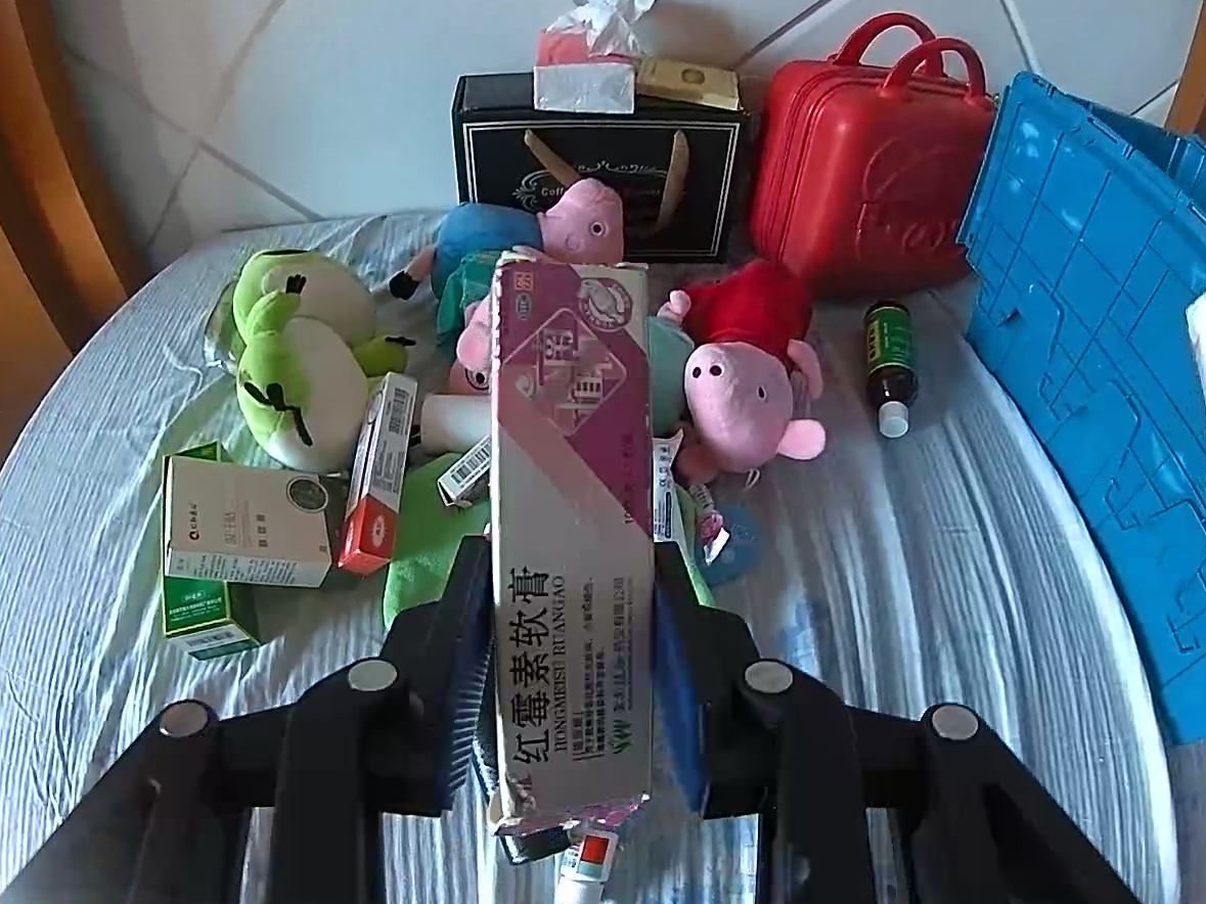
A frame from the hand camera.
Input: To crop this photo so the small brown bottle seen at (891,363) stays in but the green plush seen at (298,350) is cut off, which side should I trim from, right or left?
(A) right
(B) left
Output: B
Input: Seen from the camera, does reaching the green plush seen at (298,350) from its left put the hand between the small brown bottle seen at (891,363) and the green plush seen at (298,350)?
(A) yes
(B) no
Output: B
